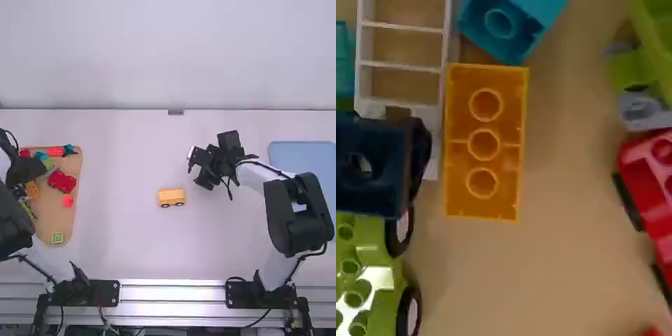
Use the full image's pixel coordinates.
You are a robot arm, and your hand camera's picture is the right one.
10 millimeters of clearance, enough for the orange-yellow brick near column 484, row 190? no
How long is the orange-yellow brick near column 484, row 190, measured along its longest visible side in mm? I make the orange-yellow brick near column 484, row 190 about 63 millimeters.
